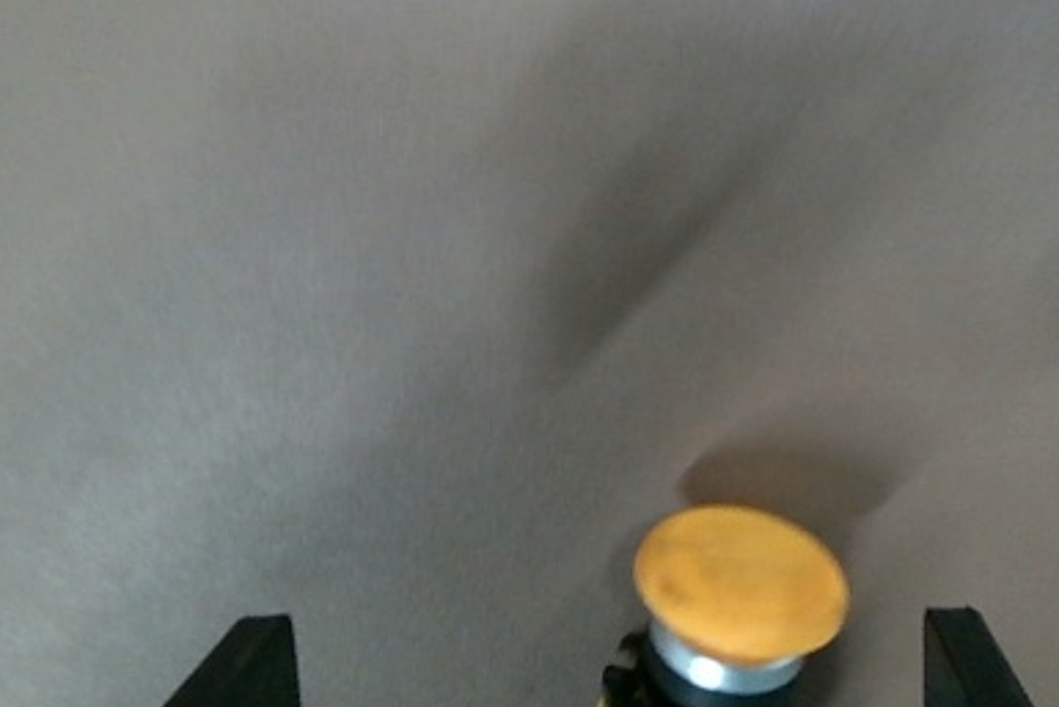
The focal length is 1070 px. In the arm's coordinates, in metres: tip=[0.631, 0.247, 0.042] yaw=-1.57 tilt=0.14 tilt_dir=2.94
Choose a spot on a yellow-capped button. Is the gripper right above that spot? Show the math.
Yellow-capped button: pixel (722, 680)
Where the gripper would land: (632, 485)
Error right in the image ≈ 0.017 m
Error up in the image ≈ -0.025 m
Image right, in the arm's axes = (cos(yaw), sin(yaw)) = (cos(-1.57), sin(-1.57)) = (0.001, -1.000)
Image up, in the arm's axes = (-sin(yaw), cos(yaw)) = (1.000, 0.001)
Move = error right × image right + error up × image up = 0.017 × (0.001, -1.000) + (-0.025) × (1.000, 0.001) = (-0.025, -0.017) m
Target = tip + move = (0.631, 0.247) + (-0.025, -0.017) = (0.606, 0.230) m
Length of the move = √((-0.025)² + (-0.017)²) = 0.030 m
Lined up (within 0.02 m)? 0.030 ≥ 0.02, so no
